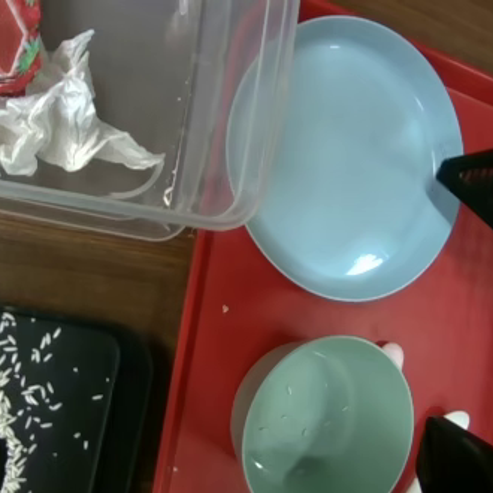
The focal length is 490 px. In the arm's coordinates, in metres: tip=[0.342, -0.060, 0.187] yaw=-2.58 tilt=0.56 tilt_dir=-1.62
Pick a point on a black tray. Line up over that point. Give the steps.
Black tray: at (96, 348)
Going straight down, the gripper lands at: (93, 327)
Error right in the image ≈ 0.002 m
Error up in the image ≈ -0.012 m
Image right, in the arm's axes = (cos(yaw), sin(yaw)) = (cos(-2.58), sin(-2.58)) = (-0.846, -0.533)
Image up, in the arm's axes = (-sin(yaw), cos(yaw)) = (0.533, -0.846)
Move = error right × image right + error up × image up = 0.002 × (-0.846, -0.533) + (-0.012) × (0.533, -0.846) = (-0.008, 0.009) m
Goal = tip + move = (0.342, -0.060) + (-0.008, 0.009) = (0.334, -0.051) m
Distance to move = √((-0.008)² + 0.009²) = 0.012 m
Lined up to begin with (within 0.02 m)? 0.012 < 0.02, so yes
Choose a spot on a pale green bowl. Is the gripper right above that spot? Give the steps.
Pale green bowl: at (321, 419)
Going straight down, the gripper lands at: (93, 327)
Error right in the image ≈ 0.154 m
Error up in the image ≈ -0.067 m
Image right, in the arm's axes = (cos(yaw), sin(yaw)) = (cos(-2.58), sin(-2.58)) = (-0.846, -0.533)
Image up, in the arm's axes = (-sin(yaw), cos(yaw)) = (0.533, -0.846)
Move = error right × image right + error up × image up = 0.154 × (-0.846, -0.533) + (-0.067) × (0.533, -0.846) = (-0.166, -0.025) m
Goal = tip + move = (0.342, -0.060) + (-0.166, -0.025) = (0.176, -0.085) m
Distance to move = √((-0.166)² + (-0.025)²) = 0.168 m
Lined up (within 0.02 m)? 0.168 ≥ 0.02, so no
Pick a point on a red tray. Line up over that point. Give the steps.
Red tray: at (460, 318)
Going straight down, the gripper lands at: (93, 327)
Error right in the image ≈ 0.282 m
Error up in the image ≈ -0.002 m
Image right, in the arm's axes = (cos(yaw), sin(yaw)) = (cos(-2.58), sin(-2.58)) = (-0.846, -0.533)
Image up, in the arm's axes = (-sin(yaw), cos(yaw)) = (0.533, -0.846)
Move = error right × image right + error up × image up = 0.282 × (-0.846, -0.533) + (-0.002) × (0.533, -0.846) = (-0.240, -0.149) m
Goal = tip + move = (0.342, -0.060) + (-0.240, -0.149) = (0.102, -0.209) m
Distance to move = √((-0.240)² + (-0.149)²) = 0.282 m
Lined up to begin with (within 0.02 m)? 0.282 ≥ 0.02, so no
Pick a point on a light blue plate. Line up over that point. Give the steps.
Light blue plate: at (351, 224)
Going straight down, the gripper lands at: (93, 327)
Error right in the image ≈ 0.176 m
Error up in the image ≈ 0.067 m
Image right, in the arm's axes = (cos(yaw), sin(yaw)) = (cos(-2.58), sin(-2.58)) = (-0.846, -0.533)
Image up, in the arm's axes = (-sin(yaw), cos(yaw)) = (0.533, -0.846)
Move = error right × image right + error up × image up = 0.176 × (-0.846, -0.533) + 0.067 × (0.533, -0.846) = (-0.113, -0.150) m
Goal = tip + move = (0.342, -0.060) + (-0.113, -0.150) = (0.229, -0.210) m
Distance to move = √((-0.113)² + (-0.150)²) = 0.188 m
Lined up to begin with (within 0.02 m)? 0.188 ≥ 0.02, so no
